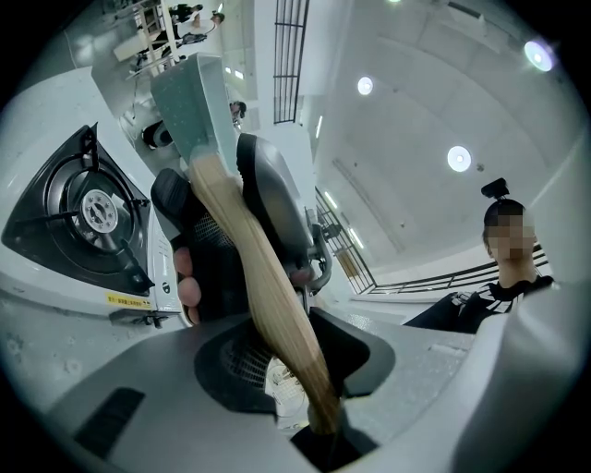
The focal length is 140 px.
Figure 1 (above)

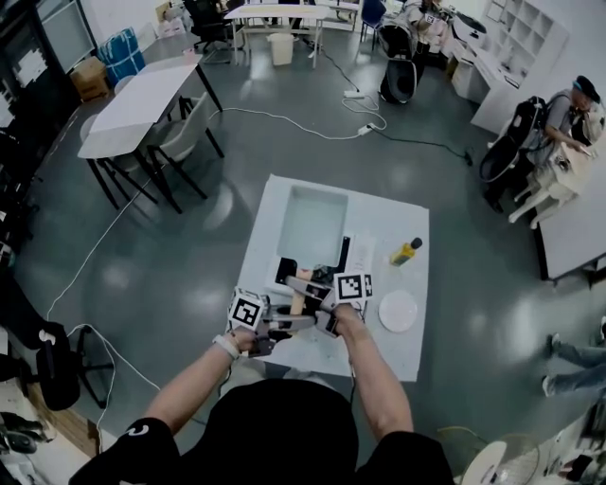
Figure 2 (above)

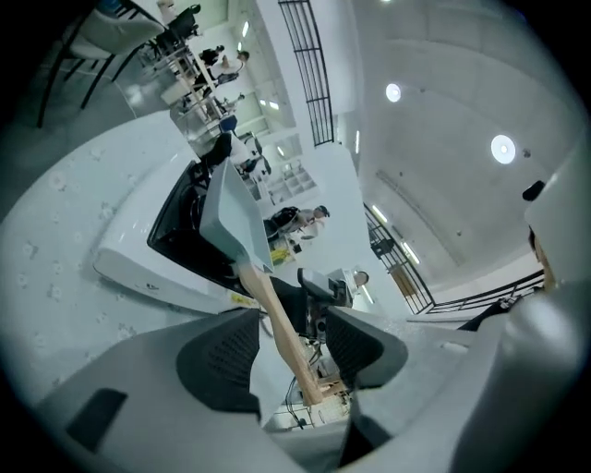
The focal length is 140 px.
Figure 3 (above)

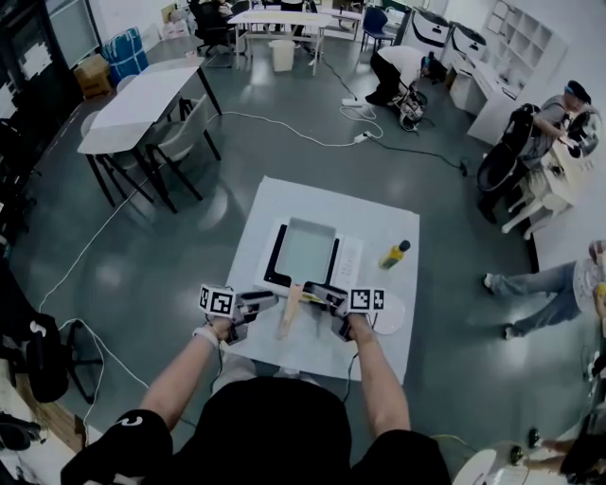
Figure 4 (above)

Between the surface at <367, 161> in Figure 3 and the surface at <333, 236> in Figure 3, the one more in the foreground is the surface at <333, 236> in Figure 3.
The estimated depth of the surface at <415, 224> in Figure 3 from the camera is 4.1 m.
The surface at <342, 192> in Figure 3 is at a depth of 3.1 m.
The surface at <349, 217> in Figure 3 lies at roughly 2.9 m from the camera.
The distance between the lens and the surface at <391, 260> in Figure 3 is 3.8 m.
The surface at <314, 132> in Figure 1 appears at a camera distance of 4.5 m.
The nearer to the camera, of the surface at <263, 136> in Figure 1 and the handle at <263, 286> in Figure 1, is the handle at <263, 286> in Figure 1.
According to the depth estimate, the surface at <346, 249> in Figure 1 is 4.4 m from the camera.
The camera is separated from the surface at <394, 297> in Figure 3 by 3.0 m.
